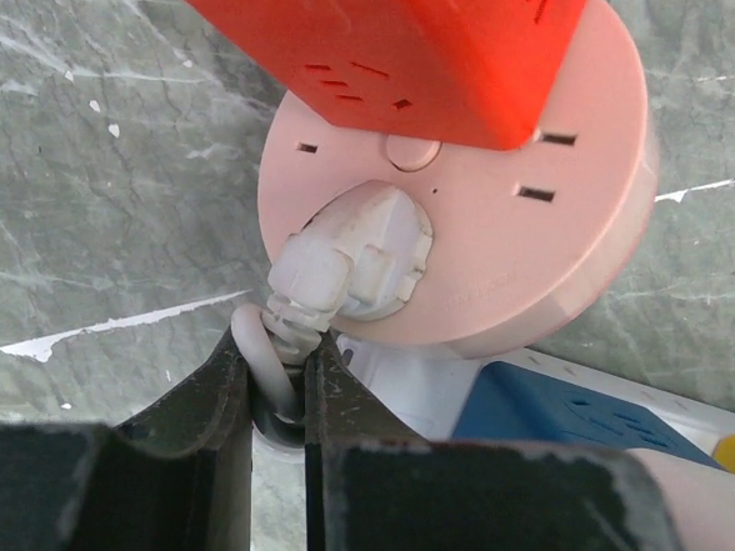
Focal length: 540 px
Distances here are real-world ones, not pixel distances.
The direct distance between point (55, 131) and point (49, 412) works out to 111 mm.
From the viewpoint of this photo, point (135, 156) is 187 mm away.
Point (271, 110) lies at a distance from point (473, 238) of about 96 mm.
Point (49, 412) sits 205 mm from the camera.
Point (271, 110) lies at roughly 187 mm from the camera.
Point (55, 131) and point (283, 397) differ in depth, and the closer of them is point (283, 397).
